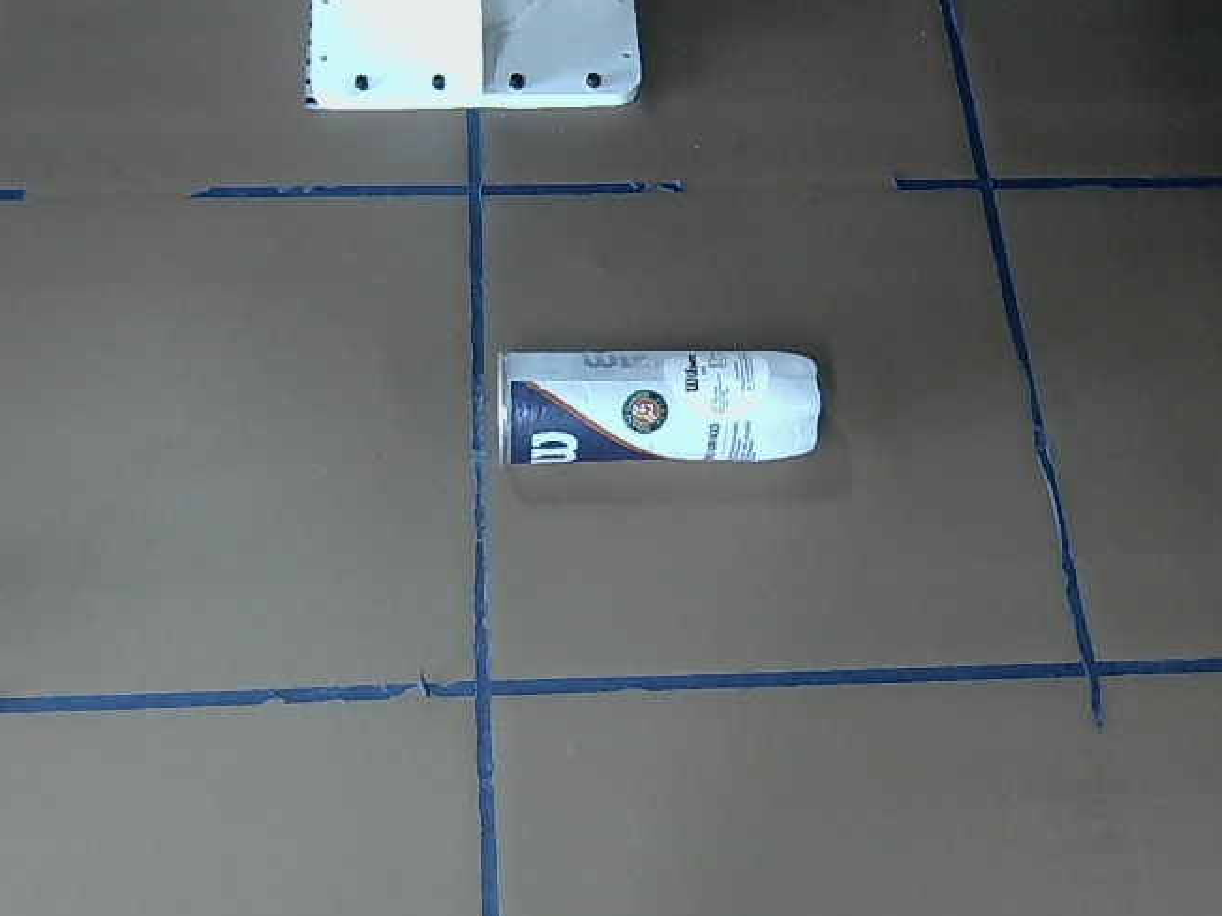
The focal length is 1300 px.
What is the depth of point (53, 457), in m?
0.884
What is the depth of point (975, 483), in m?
0.911
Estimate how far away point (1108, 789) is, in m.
0.824
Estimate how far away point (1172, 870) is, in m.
0.808
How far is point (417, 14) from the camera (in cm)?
103.5
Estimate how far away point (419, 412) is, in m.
0.916
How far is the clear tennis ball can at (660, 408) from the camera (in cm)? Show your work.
Edge pixels: (498, 408), (823, 408)
True size ≈ 21.5 cm
Apparent size = 823 - 498 = 325 px
Depth = focal length * true size / apparent size = 1300 * 21.5 / 325 = 86.0 cm
